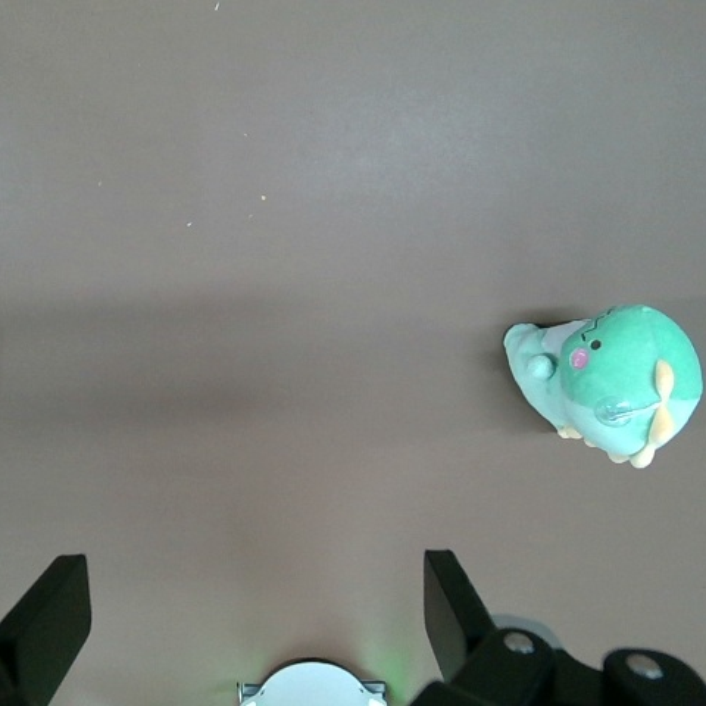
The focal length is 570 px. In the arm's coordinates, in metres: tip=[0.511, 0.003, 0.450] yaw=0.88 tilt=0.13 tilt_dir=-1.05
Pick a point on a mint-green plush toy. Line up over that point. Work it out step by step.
Mint-green plush toy: pixel (612, 378)
Where the gripper would land: (298, 312)
Offset right in the image ≈ 0.250 m
Offset up in the image ≈ -0.025 m
Image right, in the arm's axes = (cos(yaw), sin(yaw)) = (cos(0.88), sin(0.88)) = (0.637, 0.771)
Image up, in the arm's axes = (-sin(yaw), cos(yaw)) = (-0.771, 0.637)
Move = offset right × image right + offset up × image up = 0.250 × (0.637, 0.771) + (-0.025) × (-0.771, 0.637) = (0.179, 0.177) m
Goal = tip + move = (0.511, 0.003) + (0.179, 0.177) = (0.690, 0.180) m
Length of the move = √(0.179² + 0.177²) = 0.252 m
Lined up to begin with (within 0.02 m)? 0.252 ≥ 0.02, so no
